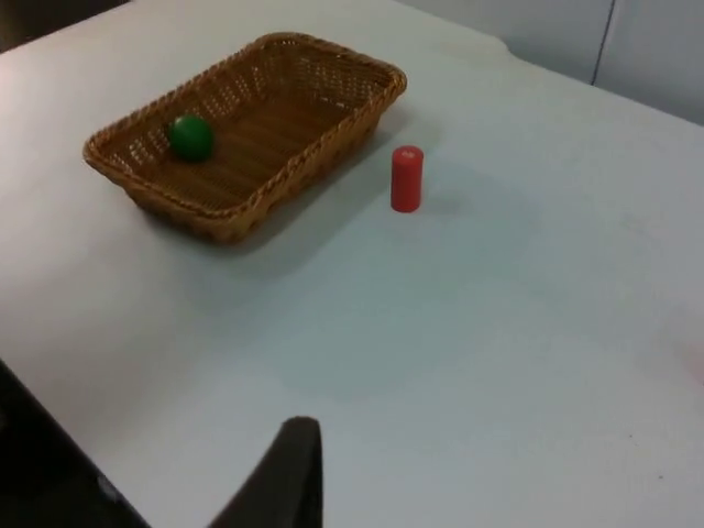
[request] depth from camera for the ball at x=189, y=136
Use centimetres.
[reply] 68 centimetres or so.
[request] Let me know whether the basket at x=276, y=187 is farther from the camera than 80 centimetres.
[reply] no
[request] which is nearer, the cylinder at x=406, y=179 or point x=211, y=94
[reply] Should be the cylinder at x=406, y=179.
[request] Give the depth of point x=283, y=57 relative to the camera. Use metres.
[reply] 0.79 metres.
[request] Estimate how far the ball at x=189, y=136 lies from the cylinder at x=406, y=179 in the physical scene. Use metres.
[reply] Roughly 0.23 metres in a straight line.
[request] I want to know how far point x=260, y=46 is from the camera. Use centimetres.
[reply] It's about 77 centimetres away.
